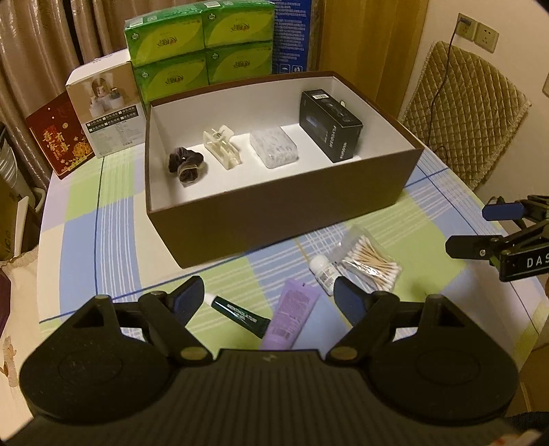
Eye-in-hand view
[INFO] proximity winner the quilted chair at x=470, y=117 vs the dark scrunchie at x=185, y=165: the dark scrunchie
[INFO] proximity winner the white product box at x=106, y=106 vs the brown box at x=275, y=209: the brown box
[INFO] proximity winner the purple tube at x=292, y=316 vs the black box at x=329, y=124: the purple tube
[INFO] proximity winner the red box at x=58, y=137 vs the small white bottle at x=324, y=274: the small white bottle
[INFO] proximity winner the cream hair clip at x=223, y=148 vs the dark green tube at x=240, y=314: the dark green tube
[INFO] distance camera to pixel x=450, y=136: 72.9 centimetres
